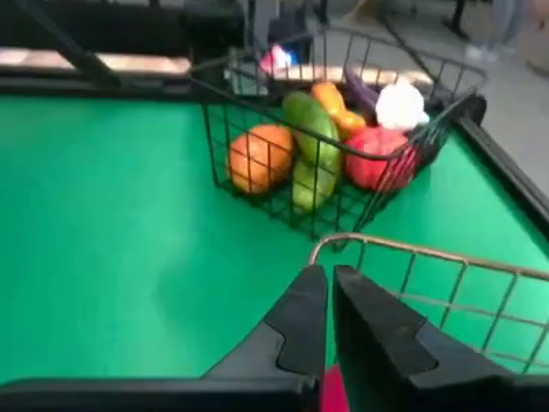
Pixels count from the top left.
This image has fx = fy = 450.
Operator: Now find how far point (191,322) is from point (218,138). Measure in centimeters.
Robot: 29.4 cm
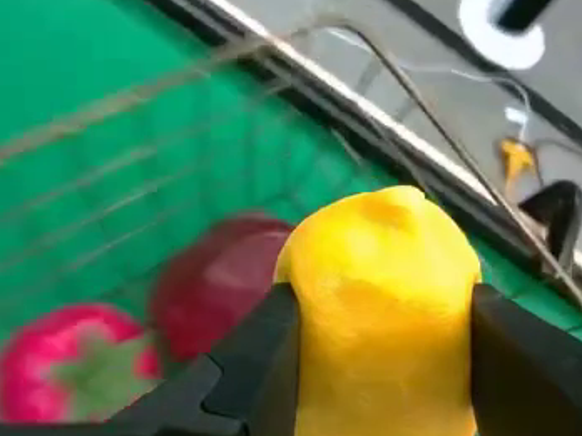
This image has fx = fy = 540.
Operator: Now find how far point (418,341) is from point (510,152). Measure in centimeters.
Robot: 154.4 cm
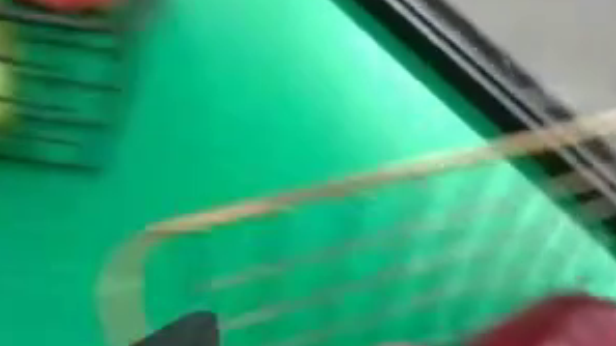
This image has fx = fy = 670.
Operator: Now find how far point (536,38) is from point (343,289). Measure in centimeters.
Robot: 182.8 cm
